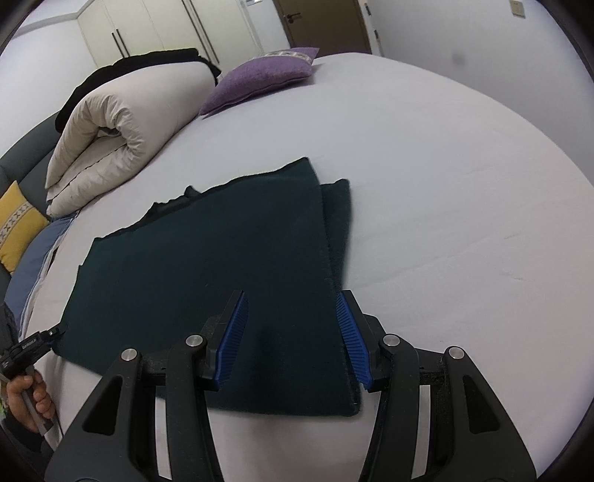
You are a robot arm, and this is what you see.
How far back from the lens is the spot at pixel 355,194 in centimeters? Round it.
Estimated at 23 cm.
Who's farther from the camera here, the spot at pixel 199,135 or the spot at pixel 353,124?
Probably the spot at pixel 199,135.
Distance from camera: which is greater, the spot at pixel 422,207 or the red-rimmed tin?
I don't see the red-rimmed tin anywhere in the frame.
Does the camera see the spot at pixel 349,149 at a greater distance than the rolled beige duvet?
nope
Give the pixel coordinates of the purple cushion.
264,78
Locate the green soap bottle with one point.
I can't tell, because I don't see any green soap bottle.
